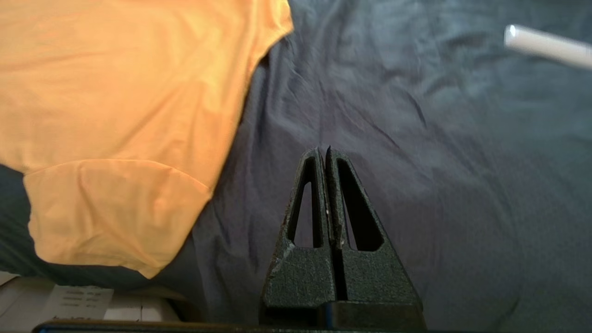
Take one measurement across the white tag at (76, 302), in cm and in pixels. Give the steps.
Physical size ≈ 10.5 cm
Edges: (45, 304), (110, 301)
Size in pixels = √((110 − 45)² + (304 − 301)²) = 65 px
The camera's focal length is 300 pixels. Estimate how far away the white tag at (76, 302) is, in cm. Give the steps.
Depth = focal length × physical size ÷ size in pixels = 300 × 10.5 ÷ 65 = 48.5 cm
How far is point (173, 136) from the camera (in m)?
0.32
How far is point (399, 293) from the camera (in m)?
0.07
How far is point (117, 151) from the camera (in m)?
0.31
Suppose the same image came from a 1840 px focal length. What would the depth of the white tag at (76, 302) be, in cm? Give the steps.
Depth = focal length × physical size ÷ size in pixels = 1840 × 10.5 ÷ 65 = 297.2 cm
